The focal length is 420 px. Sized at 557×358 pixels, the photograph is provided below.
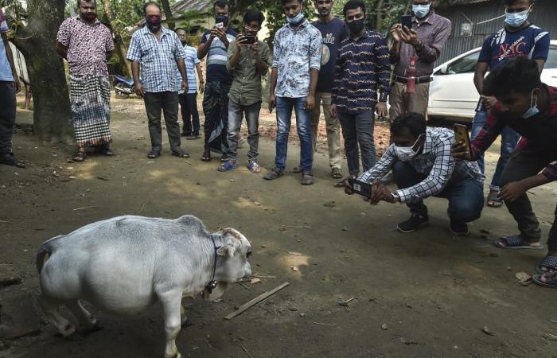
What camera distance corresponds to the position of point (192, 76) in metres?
8.02

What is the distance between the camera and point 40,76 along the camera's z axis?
592 cm

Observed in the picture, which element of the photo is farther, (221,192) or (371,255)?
(221,192)

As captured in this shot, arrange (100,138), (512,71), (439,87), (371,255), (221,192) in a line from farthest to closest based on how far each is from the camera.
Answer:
1. (439,87)
2. (100,138)
3. (221,192)
4. (371,255)
5. (512,71)

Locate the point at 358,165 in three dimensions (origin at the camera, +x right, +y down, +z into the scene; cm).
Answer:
(97, -17, 518)

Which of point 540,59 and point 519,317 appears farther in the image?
point 540,59

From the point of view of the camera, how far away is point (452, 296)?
2838 mm

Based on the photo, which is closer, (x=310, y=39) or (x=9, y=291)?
(x=9, y=291)

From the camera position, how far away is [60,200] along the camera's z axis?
4.25m

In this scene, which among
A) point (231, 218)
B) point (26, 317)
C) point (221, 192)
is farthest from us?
point (221, 192)

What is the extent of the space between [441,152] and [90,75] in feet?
14.5

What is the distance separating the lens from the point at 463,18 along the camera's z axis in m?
13.8

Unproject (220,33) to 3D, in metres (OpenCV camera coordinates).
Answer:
(-0.74, -1.87, 5.47)

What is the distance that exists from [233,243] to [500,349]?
1.56 metres

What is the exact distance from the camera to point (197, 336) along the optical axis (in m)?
2.34

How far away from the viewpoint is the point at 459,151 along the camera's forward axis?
131 inches

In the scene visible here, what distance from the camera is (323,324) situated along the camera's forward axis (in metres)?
2.52

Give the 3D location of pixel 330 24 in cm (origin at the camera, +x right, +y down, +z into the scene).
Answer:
(65, -192, 527)

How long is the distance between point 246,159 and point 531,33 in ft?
12.7

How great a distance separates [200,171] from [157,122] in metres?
1.02

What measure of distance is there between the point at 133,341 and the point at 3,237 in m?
1.72

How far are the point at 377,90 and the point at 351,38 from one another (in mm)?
655

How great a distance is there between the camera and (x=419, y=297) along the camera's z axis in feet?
9.26
